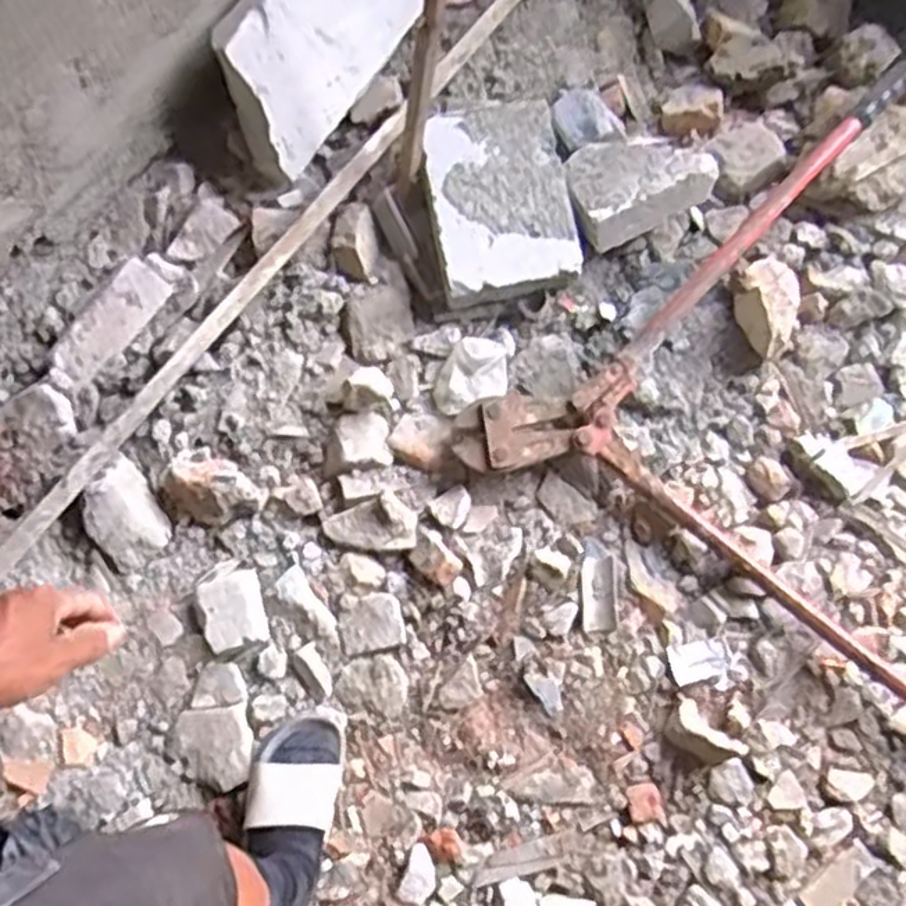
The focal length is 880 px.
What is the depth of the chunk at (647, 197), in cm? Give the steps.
Edges: (578, 224), (714, 157)
Real size ~ 22.0 cm
Apparent size = sqrt((714 - 578)**2 + (224 - 157)**2) = 152 px
Distance from the camera = focal length * real size / apparent size = 880 * 22.0 / 152 = 127.4 cm
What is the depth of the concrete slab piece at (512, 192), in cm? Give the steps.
Edges: (479, 105), (516, 297)
Real size ~ 28.9 cm
Apparent size = sqrt((516 - 479)**2 + (297 - 105)**2) = 196 px
Distance from the camera = focal length * real size / apparent size = 880 * 28.9 / 196 = 129.8 cm
